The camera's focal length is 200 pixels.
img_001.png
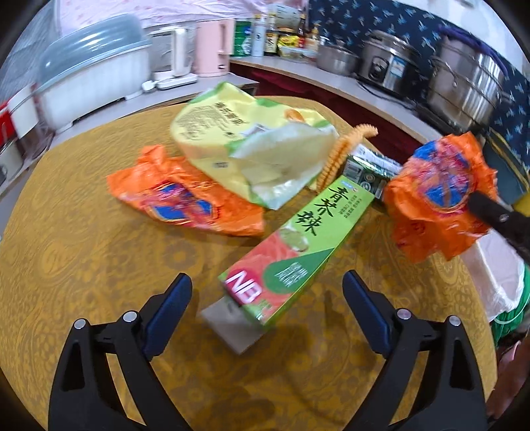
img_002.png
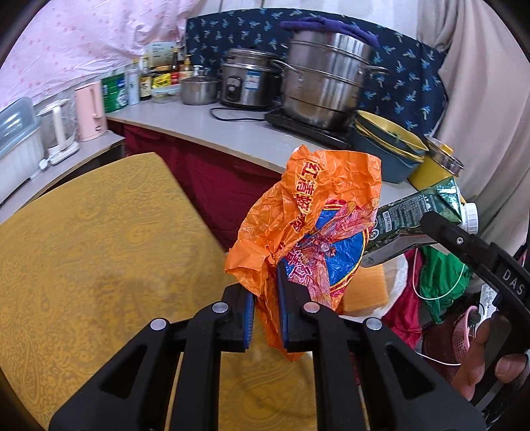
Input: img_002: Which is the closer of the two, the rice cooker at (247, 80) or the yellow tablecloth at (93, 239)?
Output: the yellow tablecloth
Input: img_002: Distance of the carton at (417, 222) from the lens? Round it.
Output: 14 centimeters
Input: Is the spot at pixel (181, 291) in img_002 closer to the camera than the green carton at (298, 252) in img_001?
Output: no
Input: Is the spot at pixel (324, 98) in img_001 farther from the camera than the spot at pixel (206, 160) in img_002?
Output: no
